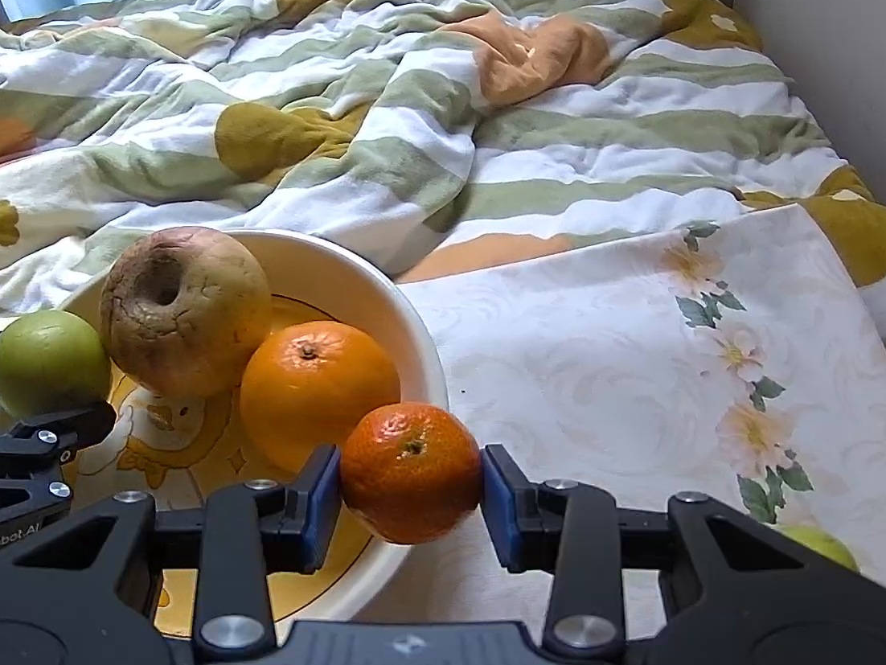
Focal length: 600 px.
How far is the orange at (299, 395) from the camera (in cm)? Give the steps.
Actual size ≈ 5.6 cm
Endpoints: (249, 437), (371, 337)
Size in pixels = √((371 − 249)² + (437 − 337)²) = 158 px
Depth = focal length × actual size / size in pixels = 600 × 5.6 / 158 = 21.3 cm
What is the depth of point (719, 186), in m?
0.549
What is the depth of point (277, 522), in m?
0.098
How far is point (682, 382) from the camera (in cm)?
24.3
